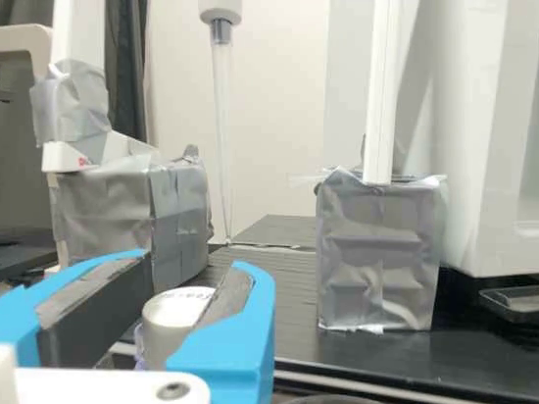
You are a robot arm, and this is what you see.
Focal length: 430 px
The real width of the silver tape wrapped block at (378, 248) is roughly 8.9 centimeters.
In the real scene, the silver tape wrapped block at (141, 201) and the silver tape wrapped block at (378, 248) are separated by 19.6 centimeters, point to point.
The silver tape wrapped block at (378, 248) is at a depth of 31.4 centimeters.
